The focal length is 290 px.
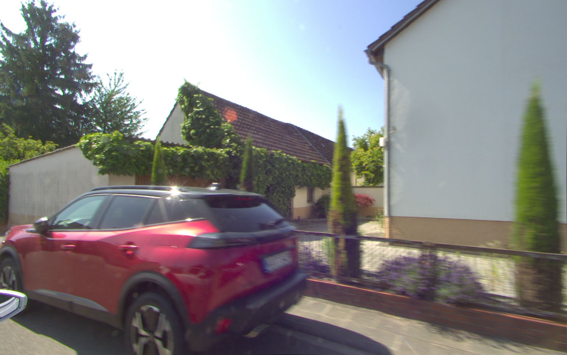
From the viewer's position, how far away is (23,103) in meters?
24.6

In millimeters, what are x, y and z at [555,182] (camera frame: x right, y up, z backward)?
(2733, 6, -2912)

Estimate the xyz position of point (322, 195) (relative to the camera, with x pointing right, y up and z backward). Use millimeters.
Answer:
(2055, -629, -15412)

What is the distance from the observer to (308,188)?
644 inches

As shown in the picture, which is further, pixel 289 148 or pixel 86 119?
pixel 86 119

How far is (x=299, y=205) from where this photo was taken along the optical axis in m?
14.8

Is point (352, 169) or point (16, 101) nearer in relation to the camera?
point (352, 169)

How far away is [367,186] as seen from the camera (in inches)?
621

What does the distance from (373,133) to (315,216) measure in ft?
21.2

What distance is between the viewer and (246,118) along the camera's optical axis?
1322cm

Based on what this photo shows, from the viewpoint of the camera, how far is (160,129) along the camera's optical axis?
12.5 metres

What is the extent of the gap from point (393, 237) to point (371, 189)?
853cm

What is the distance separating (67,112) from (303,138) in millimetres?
22796

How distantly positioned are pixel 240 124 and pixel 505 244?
374 inches

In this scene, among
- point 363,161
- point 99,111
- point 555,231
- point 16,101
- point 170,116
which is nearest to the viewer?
point 555,231

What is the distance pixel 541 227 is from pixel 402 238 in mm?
4578

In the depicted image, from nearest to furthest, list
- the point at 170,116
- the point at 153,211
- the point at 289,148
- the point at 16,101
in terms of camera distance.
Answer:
1. the point at 153,211
2. the point at 170,116
3. the point at 289,148
4. the point at 16,101

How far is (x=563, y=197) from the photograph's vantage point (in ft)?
9.54

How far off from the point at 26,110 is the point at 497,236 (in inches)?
1325

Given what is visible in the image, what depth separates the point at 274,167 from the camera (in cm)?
1106

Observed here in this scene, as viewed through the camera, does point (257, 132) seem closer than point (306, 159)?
Yes

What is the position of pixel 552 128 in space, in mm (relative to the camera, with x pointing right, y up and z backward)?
(2762, 534, -2981)

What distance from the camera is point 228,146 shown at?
990cm
